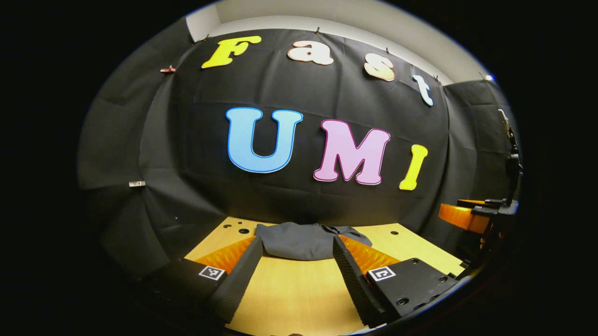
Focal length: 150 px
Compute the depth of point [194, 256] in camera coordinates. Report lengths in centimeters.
35.4 cm or so.
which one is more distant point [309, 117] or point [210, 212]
I think point [210, 212].
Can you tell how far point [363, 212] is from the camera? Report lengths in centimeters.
That's 71.3 cm.
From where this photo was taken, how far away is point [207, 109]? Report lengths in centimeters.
Close to 52.9 cm.
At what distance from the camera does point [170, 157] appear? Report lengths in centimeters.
Maybe 53.6 cm.
